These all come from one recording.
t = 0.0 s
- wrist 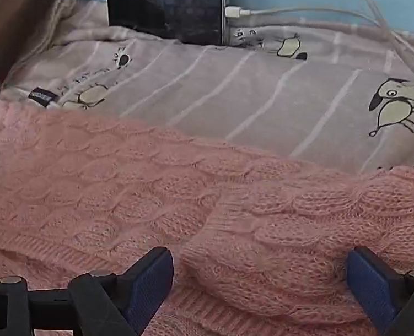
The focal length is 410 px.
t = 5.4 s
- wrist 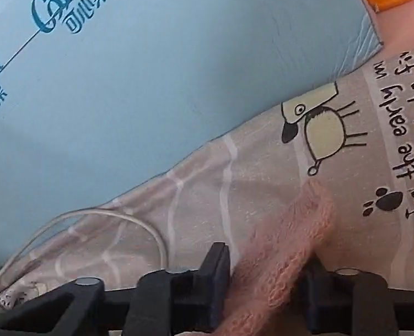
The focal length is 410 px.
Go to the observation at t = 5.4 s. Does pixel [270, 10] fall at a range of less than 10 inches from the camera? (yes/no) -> Yes
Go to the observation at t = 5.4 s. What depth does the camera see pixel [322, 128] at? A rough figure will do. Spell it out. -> Eight inches
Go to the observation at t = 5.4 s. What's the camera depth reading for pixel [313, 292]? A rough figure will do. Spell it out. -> Four inches
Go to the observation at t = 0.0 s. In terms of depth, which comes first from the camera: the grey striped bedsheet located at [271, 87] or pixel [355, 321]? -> Pixel [355, 321]
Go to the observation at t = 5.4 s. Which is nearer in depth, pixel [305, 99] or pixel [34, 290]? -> Pixel [305, 99]
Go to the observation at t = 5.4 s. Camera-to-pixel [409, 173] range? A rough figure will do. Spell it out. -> Seven inches
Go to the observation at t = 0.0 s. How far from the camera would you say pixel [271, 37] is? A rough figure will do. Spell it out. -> Thirteen inches
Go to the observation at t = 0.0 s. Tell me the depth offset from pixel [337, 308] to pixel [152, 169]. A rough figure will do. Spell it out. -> Four inches
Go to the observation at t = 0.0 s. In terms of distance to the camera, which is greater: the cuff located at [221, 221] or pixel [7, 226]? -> Pixel [7, 226]
